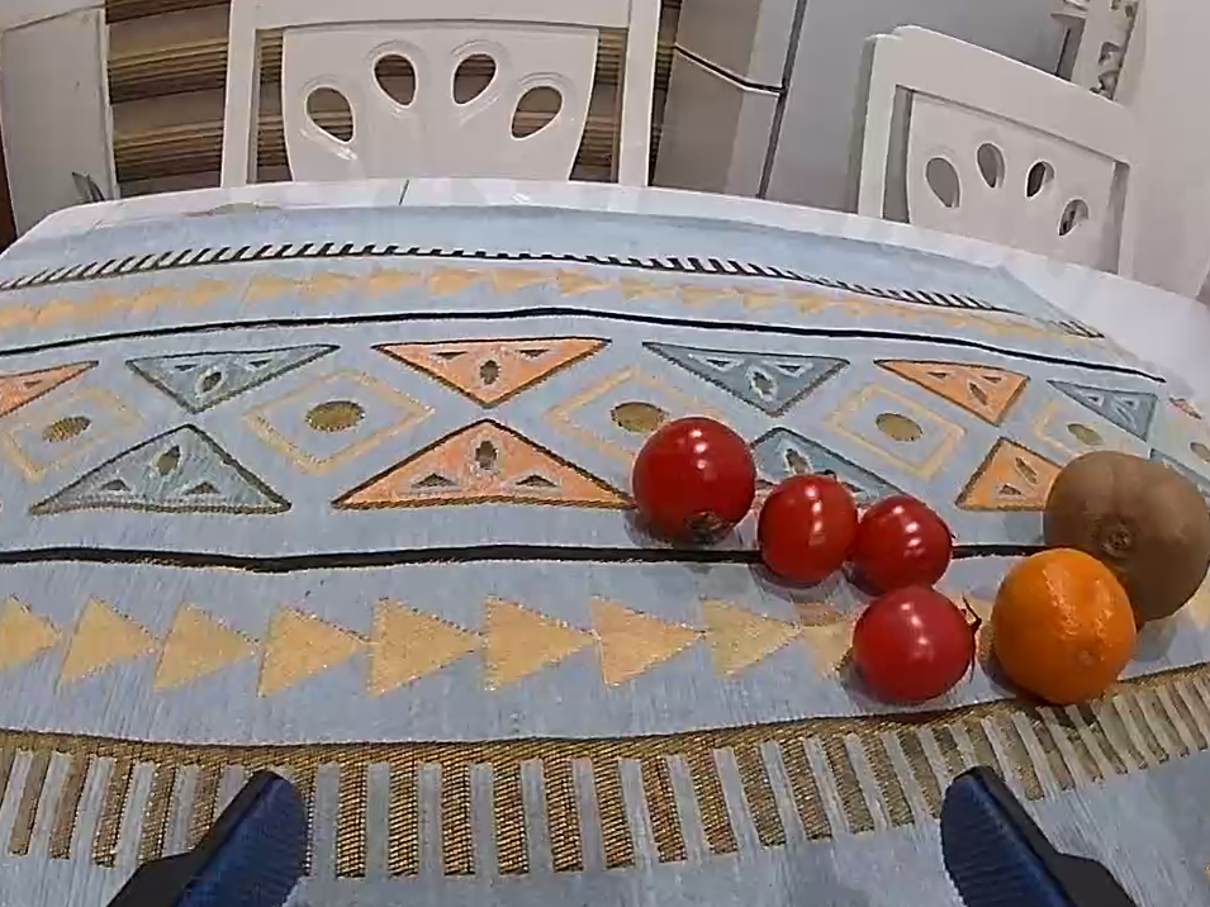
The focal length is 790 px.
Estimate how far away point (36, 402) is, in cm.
22.6
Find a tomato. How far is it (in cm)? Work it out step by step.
Location: (691, 476)
Edges: (632, 479), (755, 479)
Span in pixels = 755 - 632 = 123 px
Actual span ≈ 3.3 cm
Depth = focal length * actual span / span in pixels = 790 * 3.3 / 123 = 21.2 cm
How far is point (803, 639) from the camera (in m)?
0.197
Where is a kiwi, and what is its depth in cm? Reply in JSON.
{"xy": [1113, 506], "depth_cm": 20.2}
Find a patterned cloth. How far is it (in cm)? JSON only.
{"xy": [162, 511], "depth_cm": 19.7}
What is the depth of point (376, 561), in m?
0.196
